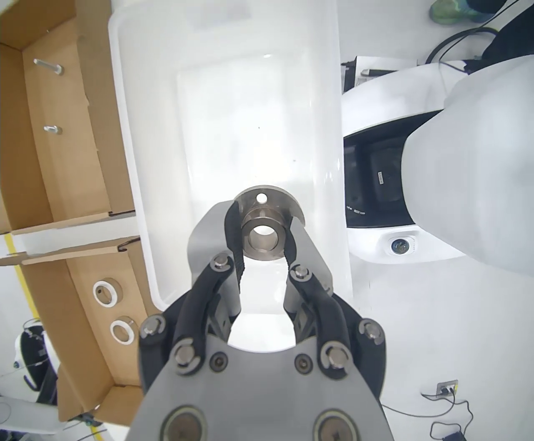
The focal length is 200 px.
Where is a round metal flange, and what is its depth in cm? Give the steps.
Pixel: (268, 209)
Endpoints: (265, 186), (277, 258)
Size in pixels = sqrt((277 - 265)**2 + (258 - 186)**2) = 73 px
True size ~ 5.1 cm
Distance from the camera = focal length * true size / size in pixels = 200 * 5.1 / 73 = 14.0 cm
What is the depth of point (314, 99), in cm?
23.7
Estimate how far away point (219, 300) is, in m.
0.09
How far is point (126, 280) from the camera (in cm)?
32.9
